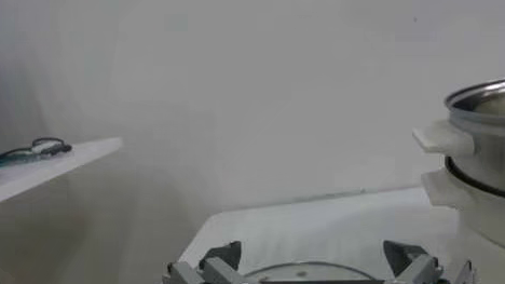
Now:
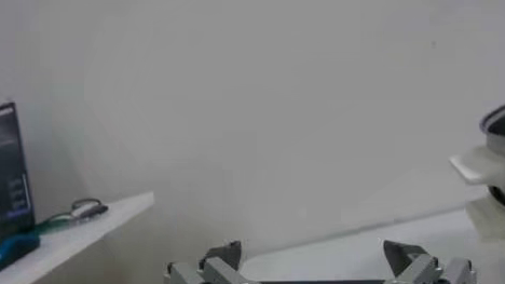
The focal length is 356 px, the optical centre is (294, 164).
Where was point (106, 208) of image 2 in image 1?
[70, 148]
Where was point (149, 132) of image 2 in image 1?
[121, 76]
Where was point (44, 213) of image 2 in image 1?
[2, 146]
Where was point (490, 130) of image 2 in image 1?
[453, 106]
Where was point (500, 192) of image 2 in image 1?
[453, 164]
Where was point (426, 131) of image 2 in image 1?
[397, 108]
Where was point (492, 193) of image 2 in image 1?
[446, 165]
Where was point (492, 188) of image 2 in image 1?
[447, 159]
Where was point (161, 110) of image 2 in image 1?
[135, 55]
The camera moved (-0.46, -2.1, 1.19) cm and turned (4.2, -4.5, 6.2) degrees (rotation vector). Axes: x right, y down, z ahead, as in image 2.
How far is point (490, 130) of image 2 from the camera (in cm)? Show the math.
Match in image 1: (453, 106)
Lens distortion: small
With the camera's turn undone = (453, 106) rotated by (-4.2, 4.5, -6.2) degrees = (480, 112)
Parallax in y = 112 - 130 = -18 px
Pixels from centre = 112 - 164 = -52 px
Depth = (focal length * move down - pixels from centre * move ahead) / parallax = (356 * (-2.1) - (-52) * 1.19) / (-18) = (-747.6 - (-61.88)) / (-18) = -685.72 / (-18) = 38.1 cm
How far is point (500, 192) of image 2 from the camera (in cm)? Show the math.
Match in image 1: (453, 164)
Lens distortion: small
With the camera's turn undone = (453, 164) rotated by (-4.2, 4.5, -6.2) degrees = (488, 171)
Parallax in y = 171 - 192 = -21 px
Pixels from centre = 171 - 164 = 7 px
Depth = (focal length * move down - pixels from centre * move ahead) / parallax = (356 * (-2.1) - 7 * 1.19) / (-21) = (-747.6 - 8.33) / (-21) = -755.93 / (-21) = 36.0 cm
